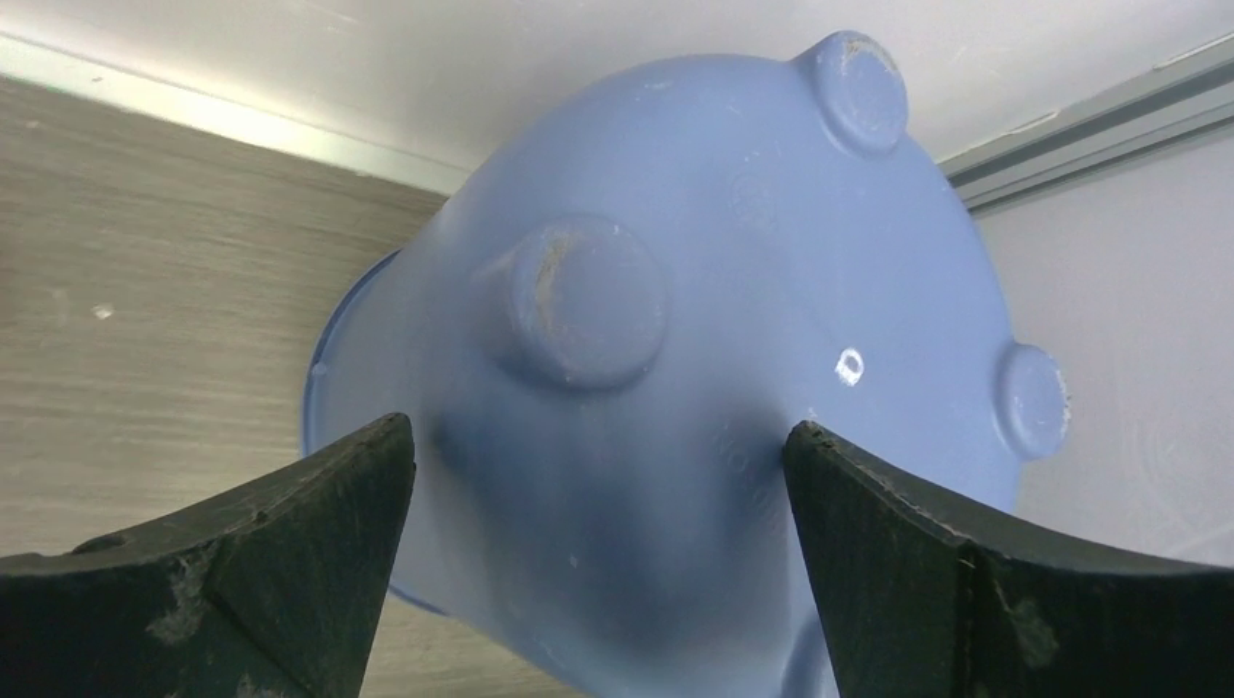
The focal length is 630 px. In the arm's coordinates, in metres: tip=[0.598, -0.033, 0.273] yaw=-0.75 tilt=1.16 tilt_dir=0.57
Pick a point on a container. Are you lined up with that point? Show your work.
Container: pixel (696, 277)
Going straight down, the gripper lands at: (597, 433)
Offset right in the image ≈ 0.010 m
Offset up in the image ≈ 0.033 m
Image right, in the arm's axes = (cos(yaw), sin(yaw)) = (cos(-0.75), sin(-0.75)) = (0.732, -0.682)
Image up, in the arm's axes = (-sin(yaw), cos(yaw)) = (0.682, 0.732)
Move = offset right * image right + offset up * image up = 0.010 * (0.732, -0.682) + 0.033 * (0.682, 0.732) = (0.030, 0.017) m
Target = tip + move = (0.598, -0.033) + (0.030, 0.017) = (0.628, -0.016) m
Length of the move = sqrt(0.030^2 + 0.017^2) = 0.034 m
Lined up (within 0.02 m)? 0.034 >= 0.02, so no
